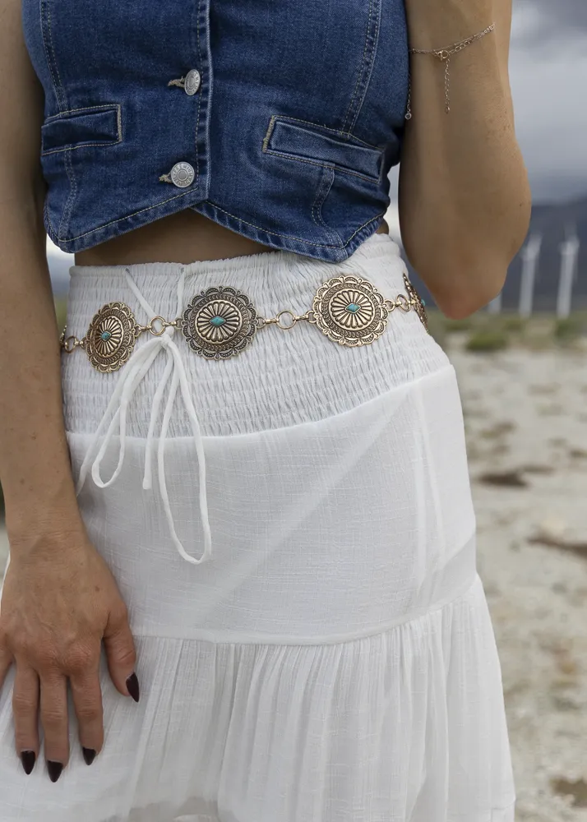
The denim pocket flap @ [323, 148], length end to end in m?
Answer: 0.091 m
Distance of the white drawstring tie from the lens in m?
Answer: 0.942 m
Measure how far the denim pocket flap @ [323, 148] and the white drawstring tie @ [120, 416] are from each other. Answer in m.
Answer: 0.253 m
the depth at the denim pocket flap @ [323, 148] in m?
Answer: 0.967 m
